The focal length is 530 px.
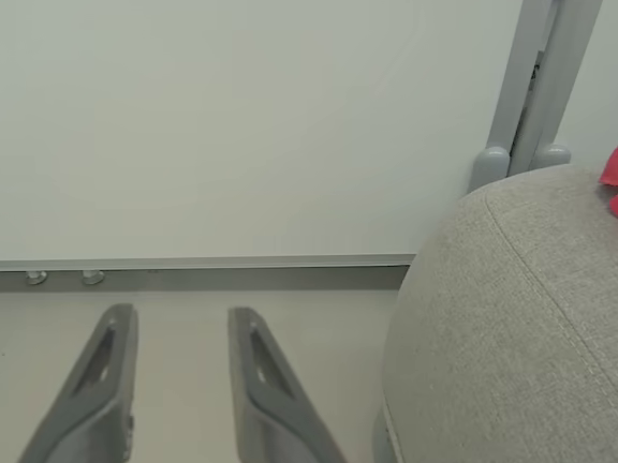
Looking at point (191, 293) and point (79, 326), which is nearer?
point (79, 326)

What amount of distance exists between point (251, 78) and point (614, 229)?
407 mm

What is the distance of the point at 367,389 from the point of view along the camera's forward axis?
26.67 inches

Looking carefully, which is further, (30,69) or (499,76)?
(499,76)

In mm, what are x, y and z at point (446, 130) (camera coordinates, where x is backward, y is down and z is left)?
(-702, -118, -157)

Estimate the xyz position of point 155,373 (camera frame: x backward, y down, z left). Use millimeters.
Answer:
(-665, 189, 199)

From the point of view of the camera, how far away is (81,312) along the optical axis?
2.490 ft

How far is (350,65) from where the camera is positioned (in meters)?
0.646

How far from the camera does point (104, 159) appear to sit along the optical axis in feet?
2.184

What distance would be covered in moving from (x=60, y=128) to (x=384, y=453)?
1.810 feet

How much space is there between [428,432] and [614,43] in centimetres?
49.4

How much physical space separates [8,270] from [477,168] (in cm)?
67.5

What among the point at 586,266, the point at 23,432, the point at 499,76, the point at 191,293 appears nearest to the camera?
the point at 586,266

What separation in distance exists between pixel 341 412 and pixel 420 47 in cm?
42.4

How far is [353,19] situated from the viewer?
2.038 ft

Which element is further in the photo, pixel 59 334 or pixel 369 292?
pixel 369 292

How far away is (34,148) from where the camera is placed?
2.112 feet

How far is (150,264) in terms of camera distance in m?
0.763

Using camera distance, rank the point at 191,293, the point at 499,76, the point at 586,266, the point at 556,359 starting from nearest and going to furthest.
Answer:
the point at 556,359, the point at 586,266, the point at 499,76, the point at 191,293

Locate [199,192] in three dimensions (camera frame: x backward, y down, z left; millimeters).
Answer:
(-706, -53, 146)

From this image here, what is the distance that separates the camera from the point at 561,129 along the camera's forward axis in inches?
28.31

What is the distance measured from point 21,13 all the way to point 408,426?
585mm

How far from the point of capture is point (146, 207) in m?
0.709
